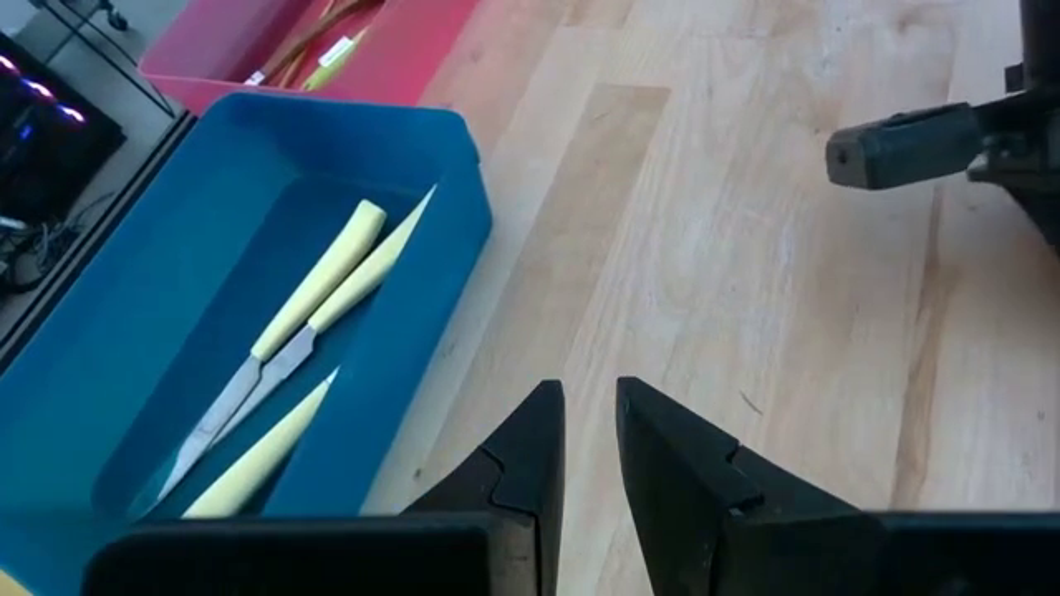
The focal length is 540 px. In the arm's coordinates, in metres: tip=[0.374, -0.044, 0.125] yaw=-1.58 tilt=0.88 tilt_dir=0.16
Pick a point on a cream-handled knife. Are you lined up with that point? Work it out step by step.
Cream-handled knife: at (234, 487)
Where the gripper would land if it went straight down: (625, 502)
Error right in the image: about -0.185 m
Error up in the image: about 0.010 m
Image right, in the arm's axes = (cos(yaw), sin(yaw)) = (cos(-1.58), sin(-1.58)) = (-0.009, -1.000)
Image up, in the arm's axes = (-sin(yaw), cos(yaw)) = (1.000, -0.009)
Move = error right * image right + error up * image up = -0.185 * (-0.009, -1.000) + 0.010 * (1.000, -0.009) = (0.012, 0.185) m
New position = tip + move = (0.374, -0.044) + (0.012, 0.185) = (0.386, 0.141) m
Distance to move = sqrt(0.012^2 + 0.185^2) = 0.185 m
Lined up (within 0.02 m)? 0.185 >= 0.02, so no
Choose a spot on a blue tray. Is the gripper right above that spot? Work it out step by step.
Blue tray: at (130, 358)
Where the gripper would land if it went straight down: (625, 502)
Error right in the image: about -0.283 m
Error up in the image: about 0.087 m
Image right, in the arm's axes = (cos(yaw), sin(yaw)) = (cos(-1.58), sin(-1.58)) = (-0.009, -1.000)
Image up, in the arm's axes = (-sin(yaw), cos(yaw)) = (1.000, -0.009)
Move = error right * image right + error up * image up = -0.283 * (-0.009, -1.000) + 0.087 * (1.000, -0.009) = (0.090, 0.282) m
New position = tip + move = (0.374, -0.044) + (0.090, 0.282) = (0.464, 0.238) m
Distance to move = sqrt(0.090^2 + 0.282^2) = 0.296 m
Lined up (within 0.02 m)? 0.296 >= 0.02, so no
